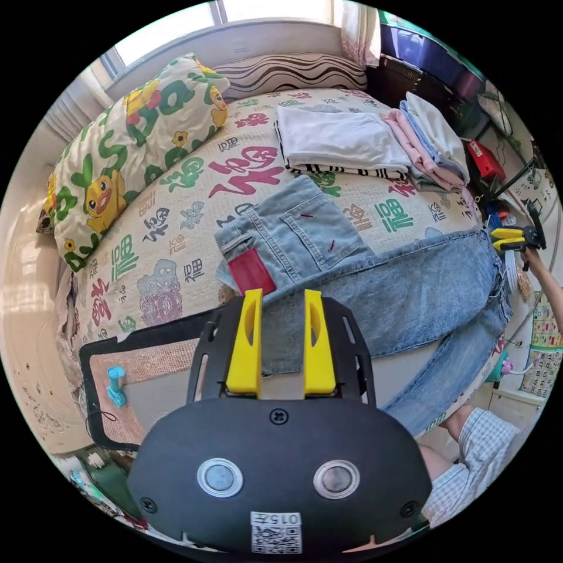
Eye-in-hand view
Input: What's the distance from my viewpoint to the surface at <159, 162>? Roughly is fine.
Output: Close to 15 inches.
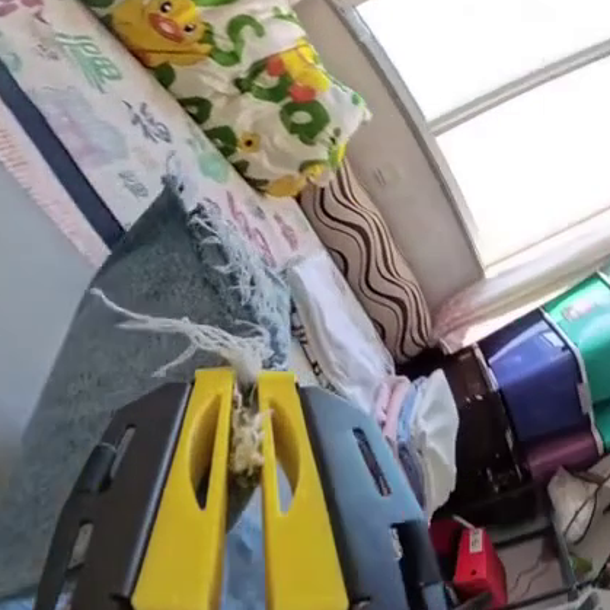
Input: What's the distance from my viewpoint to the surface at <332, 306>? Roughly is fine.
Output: Close to 37 inches.
